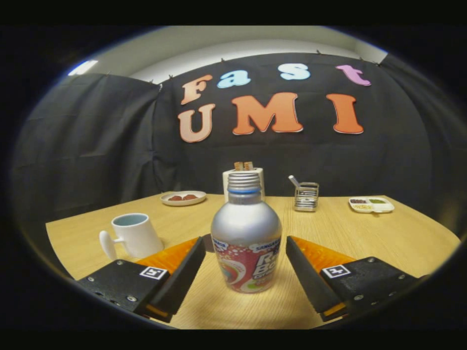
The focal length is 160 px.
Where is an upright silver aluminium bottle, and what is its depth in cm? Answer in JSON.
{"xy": [246, 237], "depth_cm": 13.4}
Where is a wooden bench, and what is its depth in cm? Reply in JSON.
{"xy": [365, 237], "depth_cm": 28.2}
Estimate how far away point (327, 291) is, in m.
0.06
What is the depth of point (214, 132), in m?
0.90
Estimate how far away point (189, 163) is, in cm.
99.6
